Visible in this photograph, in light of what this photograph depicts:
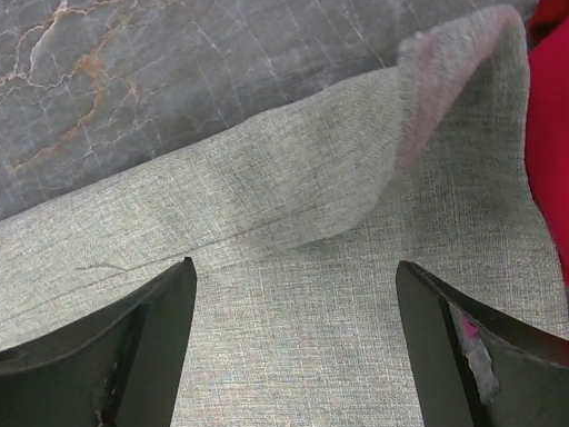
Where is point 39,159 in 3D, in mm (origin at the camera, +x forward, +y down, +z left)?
(208, -25, 115)

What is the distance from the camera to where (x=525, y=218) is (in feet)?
0.444

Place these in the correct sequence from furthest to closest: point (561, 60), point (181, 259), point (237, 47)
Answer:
point (181, 259) > point (237, 47) > point (561, 60)

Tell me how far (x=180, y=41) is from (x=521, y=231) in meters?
0.146

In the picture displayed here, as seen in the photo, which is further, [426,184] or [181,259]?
[181,259]

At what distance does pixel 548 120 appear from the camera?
4.58 inches

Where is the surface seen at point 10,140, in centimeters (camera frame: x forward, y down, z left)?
(21.2, -3.5, 13.1)

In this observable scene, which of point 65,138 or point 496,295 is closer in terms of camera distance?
point 496,295

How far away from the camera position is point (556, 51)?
11.3 cm

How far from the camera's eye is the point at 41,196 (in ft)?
0.691

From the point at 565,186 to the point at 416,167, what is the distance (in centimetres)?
4.8

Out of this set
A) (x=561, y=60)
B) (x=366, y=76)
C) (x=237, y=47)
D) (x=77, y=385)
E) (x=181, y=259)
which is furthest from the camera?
(x=181, y=259)

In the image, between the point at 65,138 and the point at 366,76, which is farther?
the point at 65,138

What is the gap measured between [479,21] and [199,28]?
11.4 centimetres

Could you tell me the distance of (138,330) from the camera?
9.9 centimetres

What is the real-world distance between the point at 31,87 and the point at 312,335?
169 mm

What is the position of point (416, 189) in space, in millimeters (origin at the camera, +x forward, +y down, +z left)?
(153, -8, -47)

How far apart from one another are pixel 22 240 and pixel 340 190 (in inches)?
6.28

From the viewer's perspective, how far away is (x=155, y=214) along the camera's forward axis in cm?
18.6

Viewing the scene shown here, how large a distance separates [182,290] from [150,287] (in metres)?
0.016

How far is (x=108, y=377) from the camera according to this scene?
0.276 ft

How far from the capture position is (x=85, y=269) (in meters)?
0.209

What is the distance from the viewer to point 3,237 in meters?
0.215
